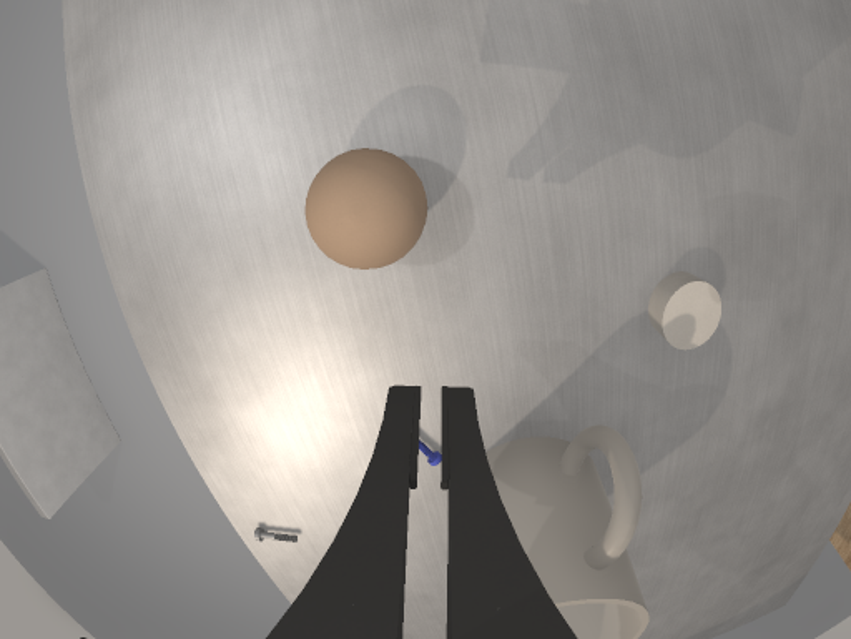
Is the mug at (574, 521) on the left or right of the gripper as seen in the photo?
Right.
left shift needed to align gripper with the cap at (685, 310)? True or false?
False.
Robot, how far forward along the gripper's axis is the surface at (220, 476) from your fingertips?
1.5 inches.
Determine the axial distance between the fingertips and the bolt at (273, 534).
0.8 inches.
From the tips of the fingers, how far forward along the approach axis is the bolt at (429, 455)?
1.6 inches.
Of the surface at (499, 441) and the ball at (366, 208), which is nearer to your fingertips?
The ball at (366, 208).
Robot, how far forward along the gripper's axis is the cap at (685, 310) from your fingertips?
1.9 inches.
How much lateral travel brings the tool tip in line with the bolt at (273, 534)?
Left by 4.0 inches.
